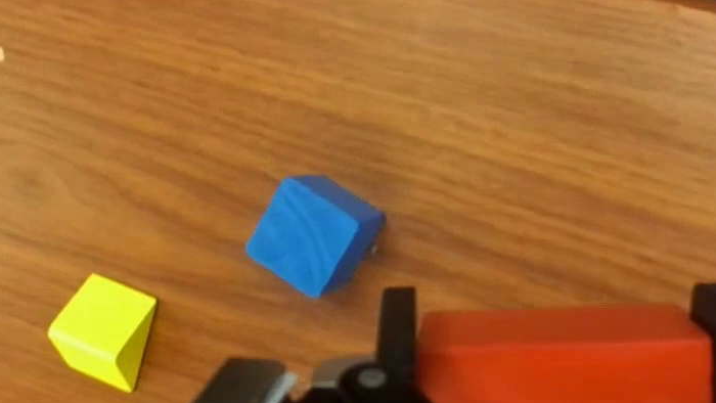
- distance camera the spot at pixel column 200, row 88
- 11.7 in.
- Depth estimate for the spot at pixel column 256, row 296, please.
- 11.5 in.
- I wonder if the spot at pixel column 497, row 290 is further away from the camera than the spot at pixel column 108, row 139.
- No.
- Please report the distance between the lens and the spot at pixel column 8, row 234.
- 12.8 in.
